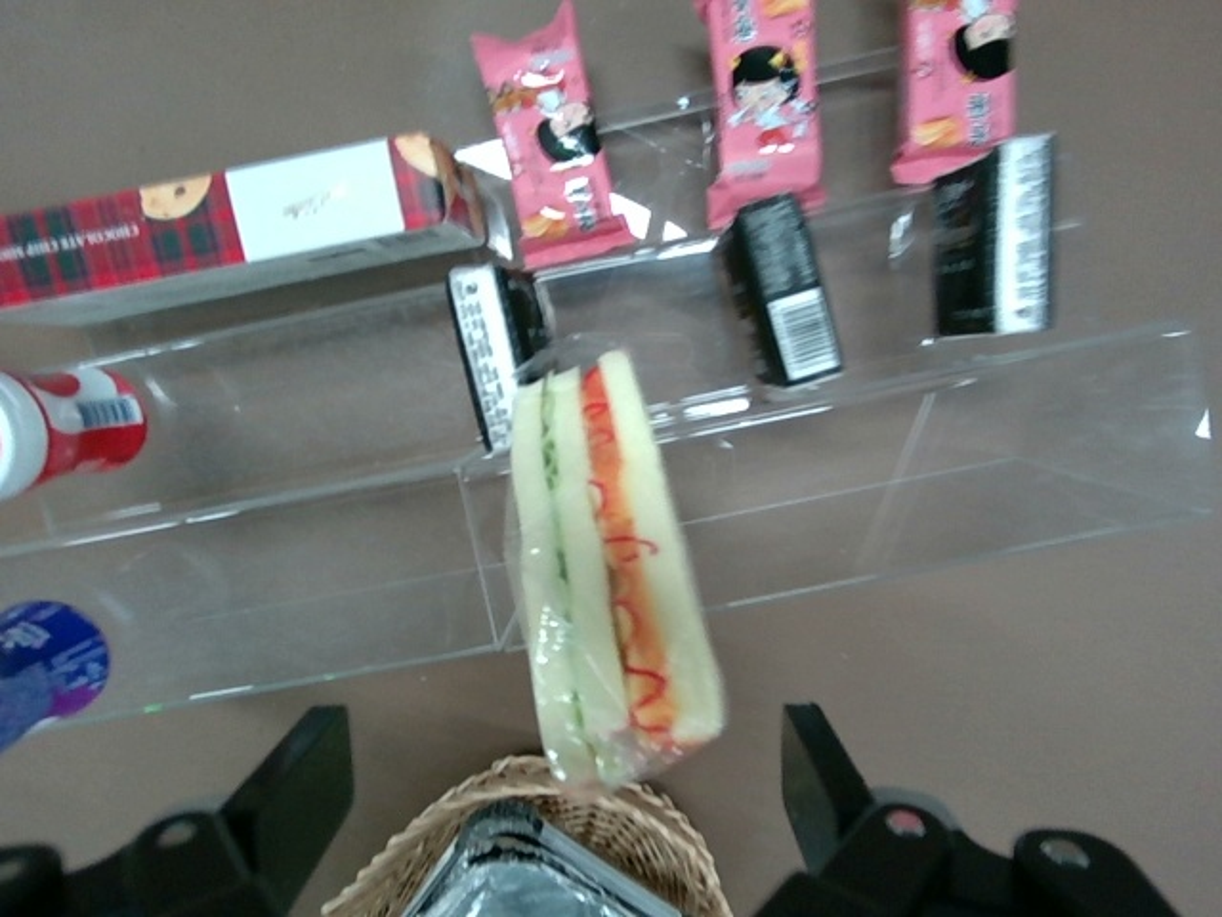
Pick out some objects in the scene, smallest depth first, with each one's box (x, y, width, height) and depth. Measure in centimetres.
- wrapped sandwich: [512, 352, 212, 435]; 20.4 cm
- small black box: [934, 134, 120, 202]; 28.6 cm
- small black box: [726, 195, 116, 191]; 28.9 cm
- small black box: [447, 264, 105, 187]; 29.5 cm
- red bottle: [0, 367, 147, 132]; 32.3 cm
- red plaid cookie box: [0, 134, 485, 191]; 32.4 cm
- pink snack packet: [892, 0, 126, 185]; 35.1 cm
- pink snack packet: [693, 0, 132, 229]; 35.1 cm
- pink snack packet: [472, 0, 162, 269]; 35.8 cm
- wicker basket: [323, 757, 408, 160]; 41.7 cm
- clear acrylic display rack: [0, 52, 1214, 666]; 44.3 cm

